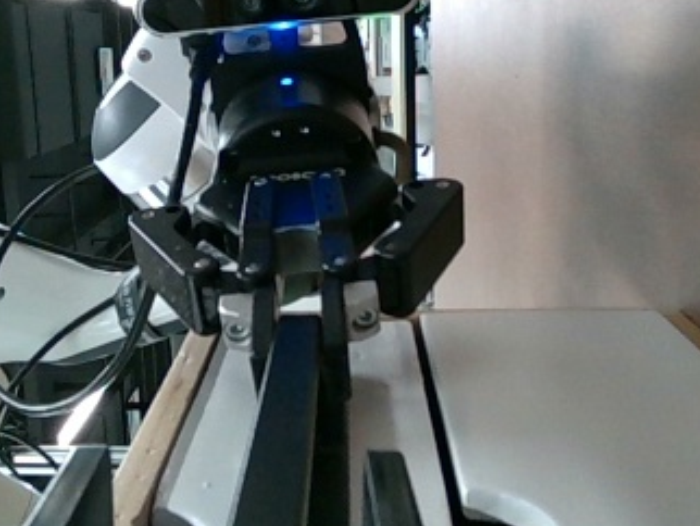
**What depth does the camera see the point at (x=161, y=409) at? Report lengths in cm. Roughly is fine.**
28 centimeters

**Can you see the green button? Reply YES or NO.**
NO

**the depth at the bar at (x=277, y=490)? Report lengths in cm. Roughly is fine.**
17 centimeters

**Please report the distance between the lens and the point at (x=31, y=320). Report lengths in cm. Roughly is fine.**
57 centimeters

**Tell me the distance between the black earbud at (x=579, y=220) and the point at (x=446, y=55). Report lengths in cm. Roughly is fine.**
Black earbud not visible

